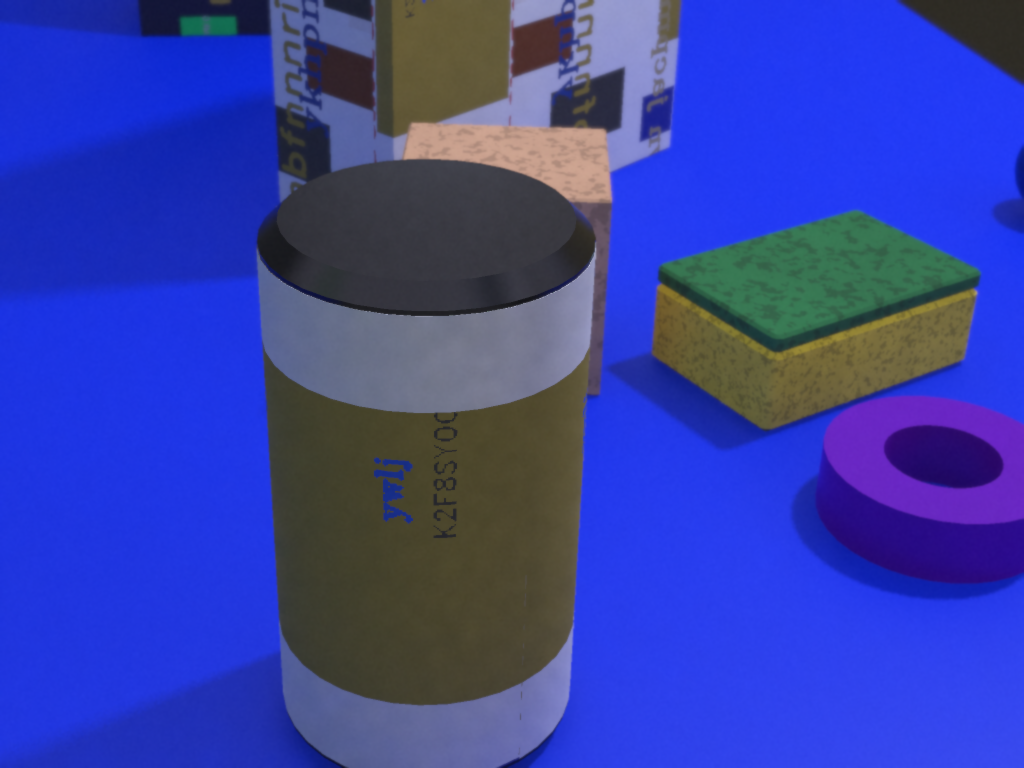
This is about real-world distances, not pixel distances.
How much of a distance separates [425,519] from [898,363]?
23.8 centimetres

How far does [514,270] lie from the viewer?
0.925 ft

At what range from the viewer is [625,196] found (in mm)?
623

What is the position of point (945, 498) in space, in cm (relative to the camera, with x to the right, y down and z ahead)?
(11.3, 3.0, 40.6)

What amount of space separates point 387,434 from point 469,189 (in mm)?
56

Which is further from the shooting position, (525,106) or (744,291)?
(525,106)

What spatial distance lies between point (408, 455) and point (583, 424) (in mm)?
43

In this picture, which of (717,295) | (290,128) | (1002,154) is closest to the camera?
(717,295)

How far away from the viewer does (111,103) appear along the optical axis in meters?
0.698

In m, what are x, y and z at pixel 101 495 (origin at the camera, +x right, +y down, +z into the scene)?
(-0.114, 0.031, 0.431)

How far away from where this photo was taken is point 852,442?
429 mm

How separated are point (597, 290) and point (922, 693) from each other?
158 millimetres

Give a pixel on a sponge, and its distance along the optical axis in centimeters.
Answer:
(812, 316), 46.2 centimeters

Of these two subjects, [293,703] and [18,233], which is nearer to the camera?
[293,703]

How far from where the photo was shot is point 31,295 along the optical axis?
534mm

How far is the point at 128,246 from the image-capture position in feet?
1.869

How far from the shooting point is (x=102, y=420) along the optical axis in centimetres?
46.5

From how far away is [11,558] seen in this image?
405 millimetres
